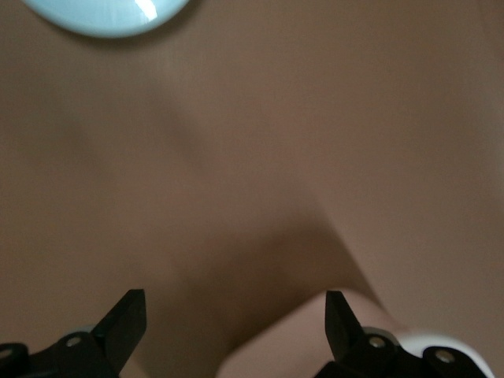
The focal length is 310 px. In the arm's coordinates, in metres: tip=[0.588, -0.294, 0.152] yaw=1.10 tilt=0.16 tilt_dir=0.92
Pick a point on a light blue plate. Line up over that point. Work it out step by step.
Light blue plate: at (109, 19)
Spot straight below the gripper: (220, 235)
Gap right in the picture ≈ -0.093 m
Gap up in the picture ≈ 0.205 m
Picture right, in the arm's axes = (cos(yaw), sin(yaw)) = (cos(1.10), sin(1.10)) = (0.454, 0.891)
Picture up, in the arm's axes = (-sin(yaw), cos(yaw)) = (-0.891, 0.454)
Move = gap right · picture right + gap up · picture up = -0.093 · (0.454, 0.891) + 0.205 · (-0.891, 0.454) = (-0.225, 0.010) m
Target = tip + move = (0.588, -0.294) + (-0.225, 0.010) = (0.363, -0.284) m
Length of the move = √((-0.225)² + 0.010²) = 0.225 m
Lined up to begin with (within 0.02 m)? 0.225 ≥ 0.02, so no
